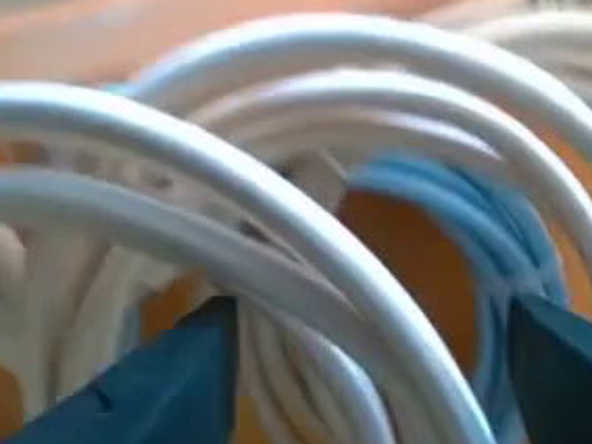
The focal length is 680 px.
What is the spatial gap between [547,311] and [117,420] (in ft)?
0.200

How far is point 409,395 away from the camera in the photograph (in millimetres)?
106

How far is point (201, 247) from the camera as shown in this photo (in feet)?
0.346

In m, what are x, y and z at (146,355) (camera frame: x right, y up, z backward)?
(-0.018, -0.016, -0.082)

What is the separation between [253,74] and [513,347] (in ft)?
0.209

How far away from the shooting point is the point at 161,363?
8.0 cm

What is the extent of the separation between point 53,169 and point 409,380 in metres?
0.068

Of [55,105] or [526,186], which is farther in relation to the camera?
[526,186]

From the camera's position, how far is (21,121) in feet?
0.354

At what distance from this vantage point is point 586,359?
79 mm

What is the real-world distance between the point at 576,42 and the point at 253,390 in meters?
0.102

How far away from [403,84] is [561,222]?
4.1cm

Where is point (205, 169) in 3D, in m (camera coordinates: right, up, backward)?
(-0.014, 0.008, -0.102)

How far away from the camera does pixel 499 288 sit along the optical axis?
0.475 ft

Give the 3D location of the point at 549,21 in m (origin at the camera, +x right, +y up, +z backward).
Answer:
(0.054, 0.043, -0.140)

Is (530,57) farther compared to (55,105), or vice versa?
(530,57)

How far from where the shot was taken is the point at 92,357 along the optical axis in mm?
136

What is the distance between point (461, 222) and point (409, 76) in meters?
0.034

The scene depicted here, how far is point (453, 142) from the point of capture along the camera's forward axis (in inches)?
4.99

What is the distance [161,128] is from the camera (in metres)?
0.104
